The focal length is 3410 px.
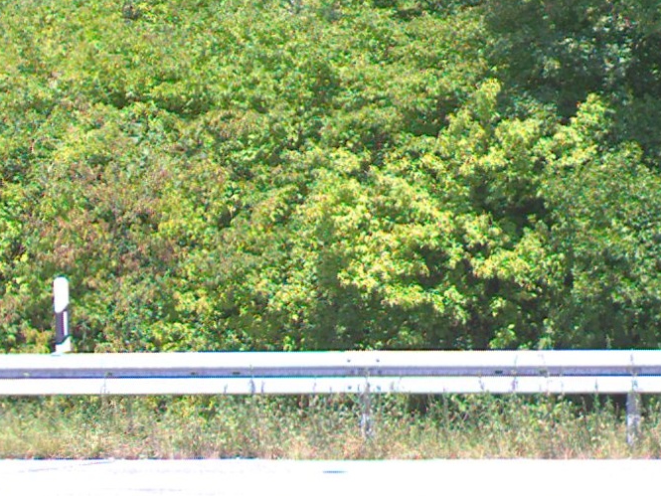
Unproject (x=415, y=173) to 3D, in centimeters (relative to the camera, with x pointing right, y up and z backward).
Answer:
(68, 59, -2726)

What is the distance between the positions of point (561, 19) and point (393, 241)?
2.35 metres

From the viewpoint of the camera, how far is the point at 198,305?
28.7 m

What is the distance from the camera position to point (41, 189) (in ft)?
95.7

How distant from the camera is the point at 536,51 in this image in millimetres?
27008

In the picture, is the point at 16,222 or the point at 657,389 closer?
the point at 657,389

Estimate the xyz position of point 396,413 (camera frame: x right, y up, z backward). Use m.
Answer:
(0.49, -1.21, -25.19)

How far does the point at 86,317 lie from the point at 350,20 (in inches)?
165

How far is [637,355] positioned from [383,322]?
3.28 metres

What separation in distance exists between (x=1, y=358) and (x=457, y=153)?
412cm

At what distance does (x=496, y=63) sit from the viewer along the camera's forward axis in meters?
28.2

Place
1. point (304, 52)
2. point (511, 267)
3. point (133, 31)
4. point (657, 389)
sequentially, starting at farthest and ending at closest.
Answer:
point (133, 31) > point (304, 52) > point (511, 267) > point (657, 389)

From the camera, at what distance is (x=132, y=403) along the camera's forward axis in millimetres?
25771

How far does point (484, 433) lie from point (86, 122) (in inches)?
254

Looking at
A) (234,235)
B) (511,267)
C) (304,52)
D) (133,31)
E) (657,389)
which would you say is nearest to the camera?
(657,389)

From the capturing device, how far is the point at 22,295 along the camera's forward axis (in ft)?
96.1

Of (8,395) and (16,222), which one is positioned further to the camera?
(16,222)

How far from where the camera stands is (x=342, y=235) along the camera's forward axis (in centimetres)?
2808

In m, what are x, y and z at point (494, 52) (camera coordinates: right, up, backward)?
(1.34, 1.60, -27.91)

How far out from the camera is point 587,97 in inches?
1071

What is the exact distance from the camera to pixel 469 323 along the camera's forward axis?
27.4 metres

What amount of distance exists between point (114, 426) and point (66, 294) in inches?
106

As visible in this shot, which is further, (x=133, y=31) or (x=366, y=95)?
(x=133, y=31)
